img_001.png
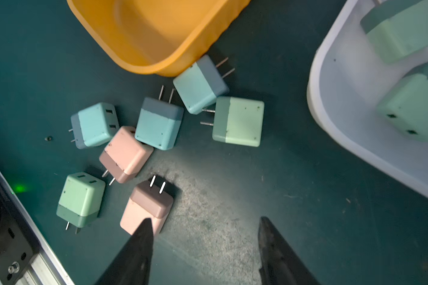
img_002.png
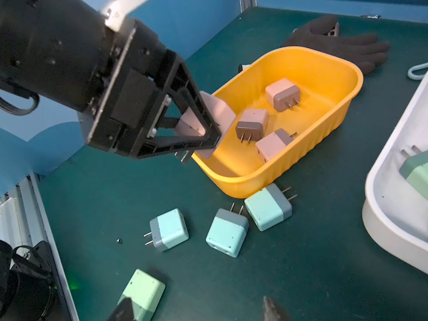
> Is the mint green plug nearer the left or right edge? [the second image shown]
Left.
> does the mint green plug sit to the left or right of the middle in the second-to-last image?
Right.
